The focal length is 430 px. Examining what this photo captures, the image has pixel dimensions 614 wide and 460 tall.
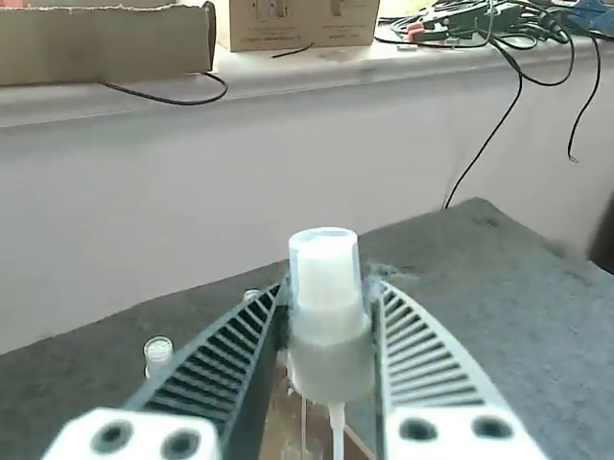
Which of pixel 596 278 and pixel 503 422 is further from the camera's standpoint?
pixel 596 278

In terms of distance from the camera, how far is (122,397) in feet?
1.361

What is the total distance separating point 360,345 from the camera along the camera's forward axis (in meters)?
0.121

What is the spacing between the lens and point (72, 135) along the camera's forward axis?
0.385 metres

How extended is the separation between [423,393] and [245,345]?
43mm

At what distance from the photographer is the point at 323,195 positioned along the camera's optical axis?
572 mm

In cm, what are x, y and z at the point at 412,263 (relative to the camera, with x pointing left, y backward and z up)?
(-15.1, -62.2, -4.9)

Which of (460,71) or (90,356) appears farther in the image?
(460,71)

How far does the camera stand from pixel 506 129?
0.674m

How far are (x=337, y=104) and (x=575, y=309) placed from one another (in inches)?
15.61

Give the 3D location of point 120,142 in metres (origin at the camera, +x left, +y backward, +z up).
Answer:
(0.176, -0.410, 0.082)

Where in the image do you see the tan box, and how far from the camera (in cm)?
[293,21], 45.3 cm

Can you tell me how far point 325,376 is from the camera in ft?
0.399

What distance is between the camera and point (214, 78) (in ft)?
1.207

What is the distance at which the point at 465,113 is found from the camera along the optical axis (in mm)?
626

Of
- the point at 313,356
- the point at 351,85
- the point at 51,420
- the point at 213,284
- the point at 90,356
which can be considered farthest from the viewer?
the point at 213,284

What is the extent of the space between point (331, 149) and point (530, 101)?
0.348 metres

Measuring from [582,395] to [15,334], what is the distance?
0.577 meters
